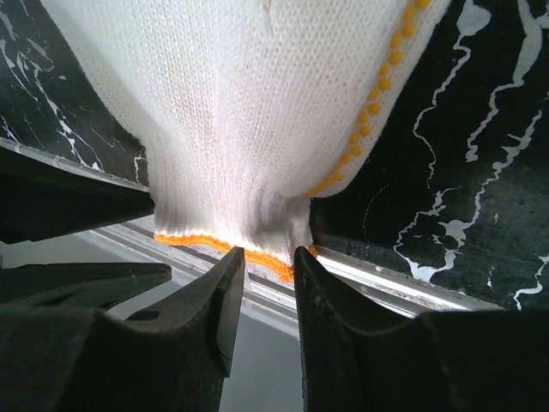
**Question:** Along the approach axis only, how far from the fingertips to the cream glove seen at (241, 94)? (Unit: millimeters)
**Answer:** 13

